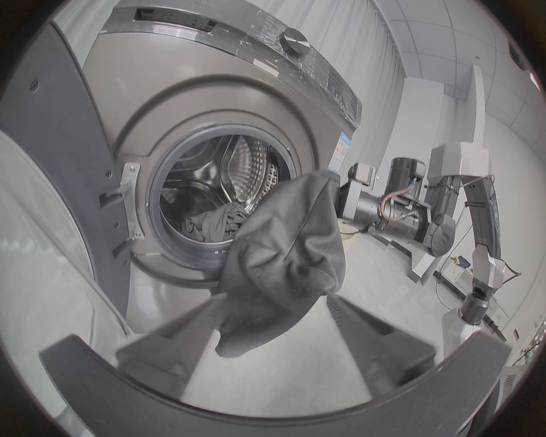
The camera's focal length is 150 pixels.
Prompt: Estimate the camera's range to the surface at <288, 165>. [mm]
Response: 301 mm

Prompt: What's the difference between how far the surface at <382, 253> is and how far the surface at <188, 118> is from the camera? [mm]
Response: 1476 mm

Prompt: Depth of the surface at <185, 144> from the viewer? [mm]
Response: 179 mm

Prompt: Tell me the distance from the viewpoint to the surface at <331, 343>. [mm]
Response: 490 mm

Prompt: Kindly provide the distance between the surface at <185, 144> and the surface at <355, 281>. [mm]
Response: 1206 mm

